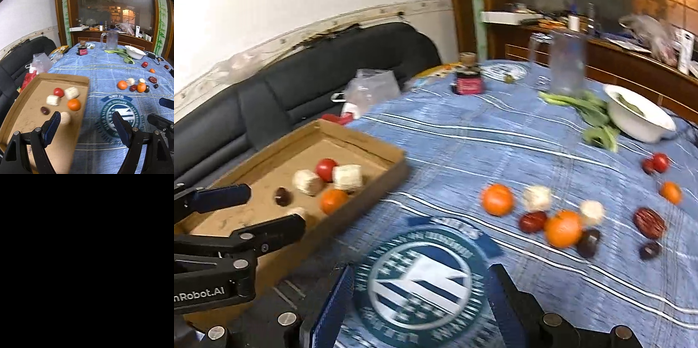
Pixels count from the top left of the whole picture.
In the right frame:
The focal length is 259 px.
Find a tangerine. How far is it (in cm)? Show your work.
Location: (497, 199)
Edges: (491, 184), (503, 215)
Apparent span = sqrt((503 - 491)^2 + (215 - 184)^2) = 33 px
Actual span ≈ 3.3 cm
Distance from the camera = focal length * actual span / apparent span = 259 * 3.3 / 33 = 25.9 cm
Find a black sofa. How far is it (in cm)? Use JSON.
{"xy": [321, 91], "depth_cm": 102.0}
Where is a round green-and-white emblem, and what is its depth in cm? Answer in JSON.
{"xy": [422, 293], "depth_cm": 20.5}
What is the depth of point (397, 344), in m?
0.174
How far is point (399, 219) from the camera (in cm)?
27.0
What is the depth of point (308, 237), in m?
0.227
